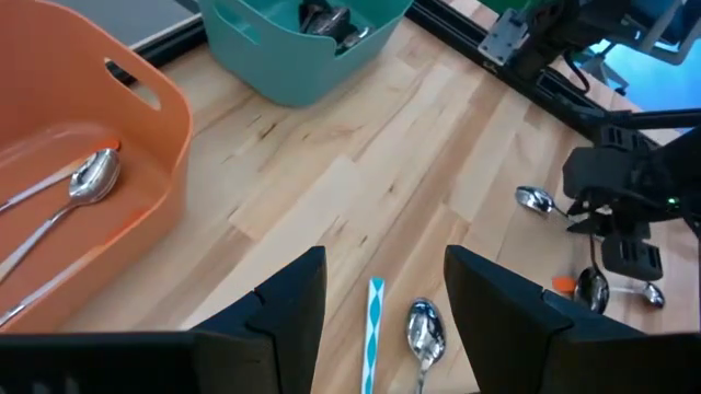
Q: You're trying to reach the orange bin at x=129, y=188. Move left or right? Reply in plain English.
A: left
Q: In the direction the gripper is pointing, how far off is the orange bin at x=129, y=188? Roughly is fine. Reply in plain English.
A: Close to 21 centimetres.
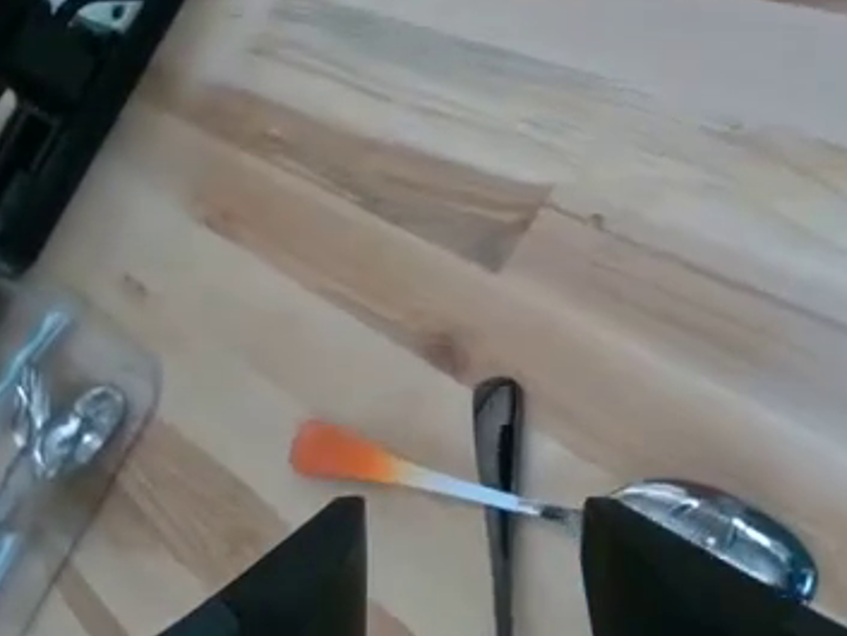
Q: You're trying to reach the orange-handled spoon at x=406, y=474. Move left or right? Reply in plain English.
A: left
Q: In the direction the gripper is pointing, how far off is the orange-handled spoon at x=406, y=474? Roughly is fine. Reply in plain English.
A: Close to 18 centimetres.
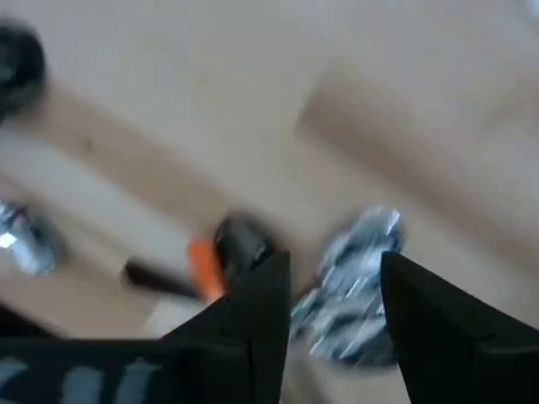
Q: You're trying to reach the shiny spoon bowl at x=27, y=240. Move left or right? Reply in plain English.
A: left
Q: In the direction the gripper is pointing, how far off is the shiny spoon bowl at x=27, y=240? Roughly is fine. Reply in plain English.
A: Close to 11 centimetres.
